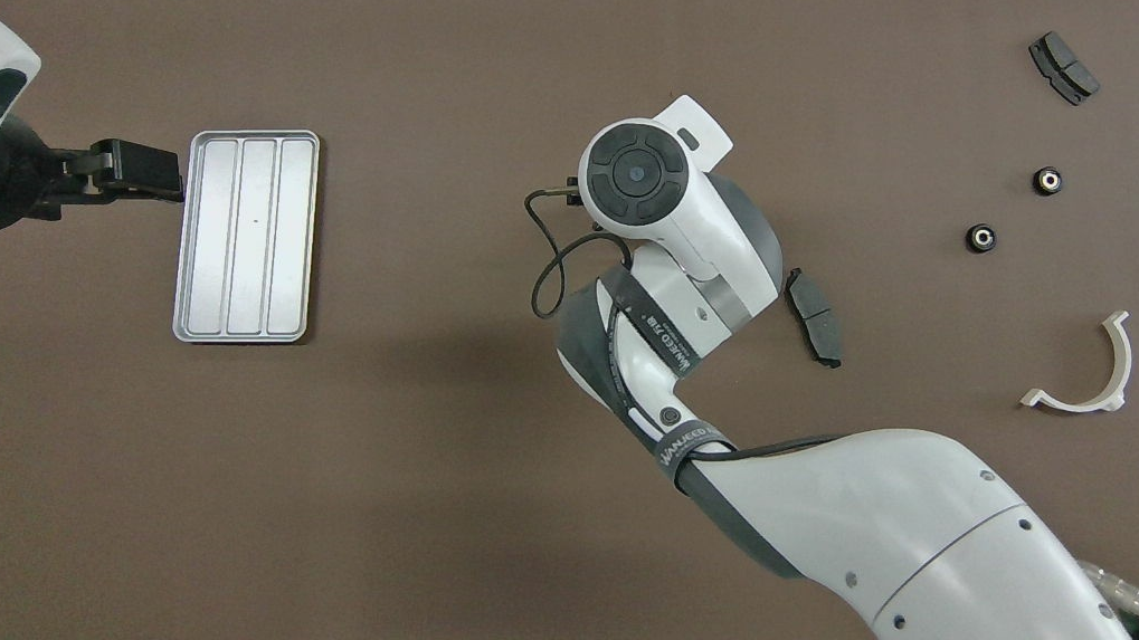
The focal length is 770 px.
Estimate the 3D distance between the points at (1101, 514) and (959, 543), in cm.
58.5
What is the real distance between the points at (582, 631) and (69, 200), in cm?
62.8
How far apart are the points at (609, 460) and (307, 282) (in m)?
0.391
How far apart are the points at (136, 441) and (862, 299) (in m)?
0.818
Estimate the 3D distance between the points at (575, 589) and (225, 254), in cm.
53.9
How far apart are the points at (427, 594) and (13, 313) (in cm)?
56.2
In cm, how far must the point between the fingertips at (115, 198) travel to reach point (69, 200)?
8.9
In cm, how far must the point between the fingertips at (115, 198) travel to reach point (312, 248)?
28.6
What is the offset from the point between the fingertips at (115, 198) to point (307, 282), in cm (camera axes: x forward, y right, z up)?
27.7, 1.5, -7.9
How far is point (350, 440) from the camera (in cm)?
84.4
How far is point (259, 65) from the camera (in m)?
0.900
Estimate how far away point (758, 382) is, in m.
0.859
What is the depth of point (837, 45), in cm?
91.8
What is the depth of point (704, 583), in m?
0.827
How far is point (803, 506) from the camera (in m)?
0.440
